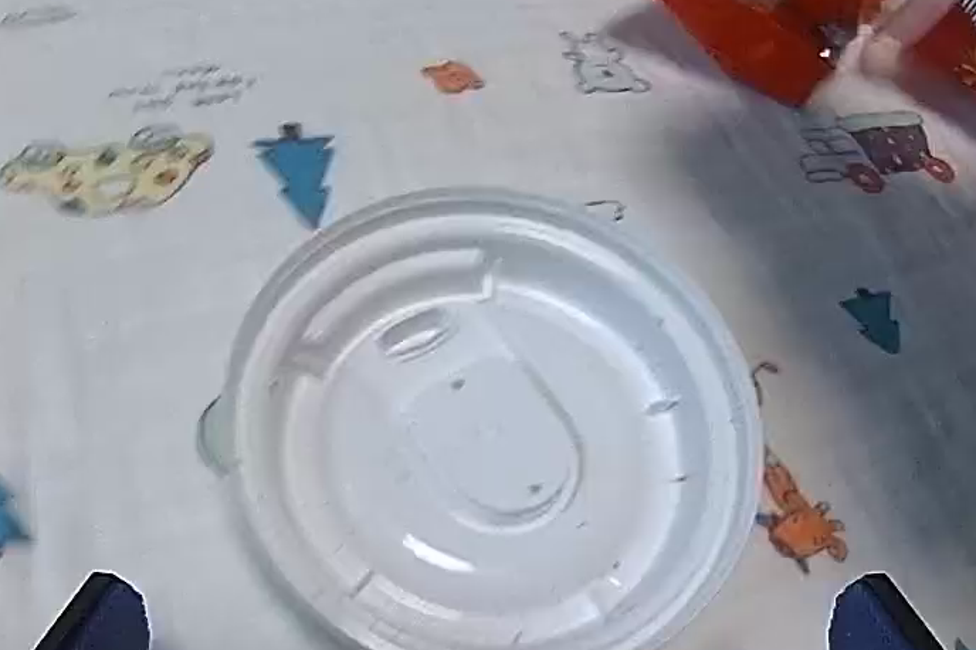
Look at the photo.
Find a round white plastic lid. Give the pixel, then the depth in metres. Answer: [492, 439], 0.167 m
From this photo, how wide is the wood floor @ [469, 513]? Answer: I can't see the wood floor here.
